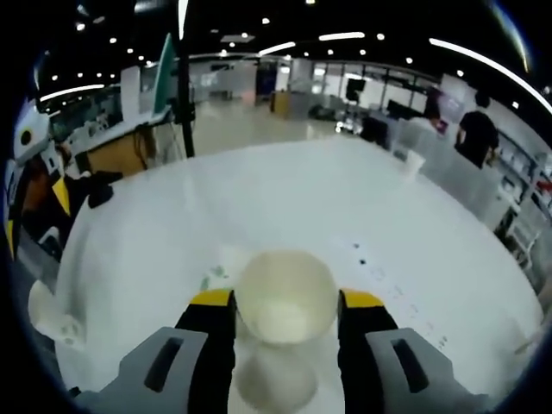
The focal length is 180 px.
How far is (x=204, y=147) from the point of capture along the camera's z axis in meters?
2.686

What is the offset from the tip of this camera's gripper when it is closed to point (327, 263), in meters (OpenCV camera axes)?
(0.050, 0.024, 0.131)

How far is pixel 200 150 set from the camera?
2578mm

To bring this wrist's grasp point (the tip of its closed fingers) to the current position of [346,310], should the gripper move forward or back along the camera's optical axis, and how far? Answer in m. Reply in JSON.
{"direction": "back", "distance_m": 0.047}

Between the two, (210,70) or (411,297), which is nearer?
(411,297)

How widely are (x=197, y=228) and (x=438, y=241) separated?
0.504 meters

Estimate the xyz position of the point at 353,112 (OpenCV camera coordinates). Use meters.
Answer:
(1.738, -2.514, 4.025)

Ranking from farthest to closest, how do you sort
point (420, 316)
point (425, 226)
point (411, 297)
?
point (425, 226) → point (411, 297) → point (420, 316)

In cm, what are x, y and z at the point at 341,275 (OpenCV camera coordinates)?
(8.1, 9.4, 24.3)

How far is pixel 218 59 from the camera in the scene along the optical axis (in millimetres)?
3647

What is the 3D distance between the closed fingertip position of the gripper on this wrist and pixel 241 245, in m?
0.163

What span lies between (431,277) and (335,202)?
0.257 metres

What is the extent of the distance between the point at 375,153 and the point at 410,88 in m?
4.749

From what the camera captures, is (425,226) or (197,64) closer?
(425,226)

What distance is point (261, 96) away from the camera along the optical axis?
15.312 ft

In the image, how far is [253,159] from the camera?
51.6cm

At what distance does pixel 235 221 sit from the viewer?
31.2cm

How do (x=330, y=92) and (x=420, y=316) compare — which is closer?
(x=420, y=316)

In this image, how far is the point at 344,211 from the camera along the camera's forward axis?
1.182 ft

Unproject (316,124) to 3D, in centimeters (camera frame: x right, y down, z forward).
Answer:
(80.6, -220.8, 433.7)

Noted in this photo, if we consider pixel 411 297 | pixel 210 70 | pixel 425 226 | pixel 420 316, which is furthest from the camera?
pixel 210 70

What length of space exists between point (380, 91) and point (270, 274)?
5.523 meters

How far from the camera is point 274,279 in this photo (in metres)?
0.125

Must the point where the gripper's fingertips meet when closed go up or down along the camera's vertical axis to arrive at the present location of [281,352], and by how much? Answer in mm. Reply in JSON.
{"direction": "down", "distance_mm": 99}

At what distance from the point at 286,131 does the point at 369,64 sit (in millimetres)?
3348

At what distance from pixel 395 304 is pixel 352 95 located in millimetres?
4701

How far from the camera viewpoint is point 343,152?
65.4 centimetres
